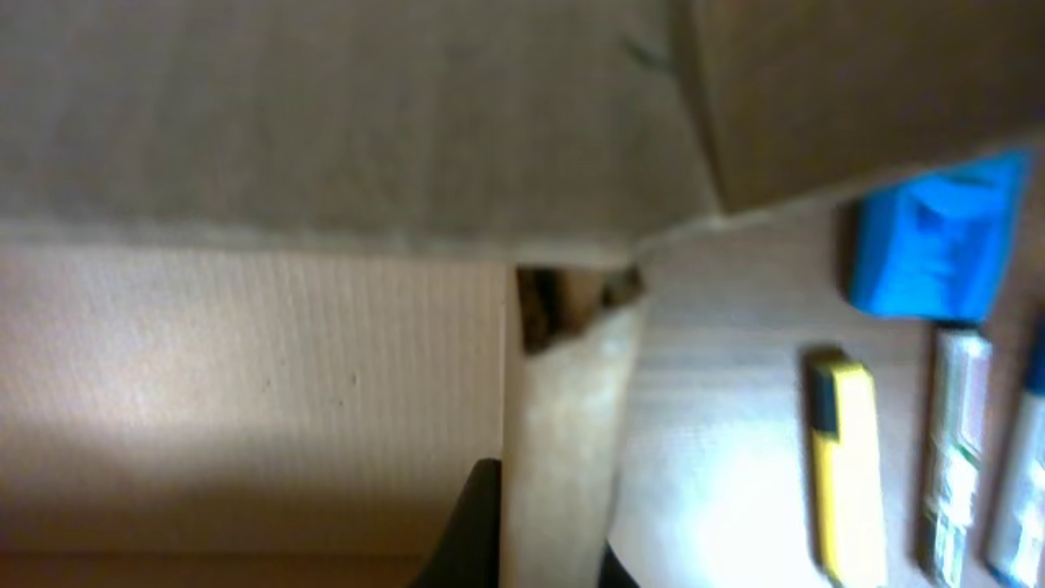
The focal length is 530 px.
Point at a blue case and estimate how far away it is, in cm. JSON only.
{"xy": [938, 221], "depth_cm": 23.4}
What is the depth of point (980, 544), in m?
0.280
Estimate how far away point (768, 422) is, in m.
0.257
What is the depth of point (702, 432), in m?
0.254
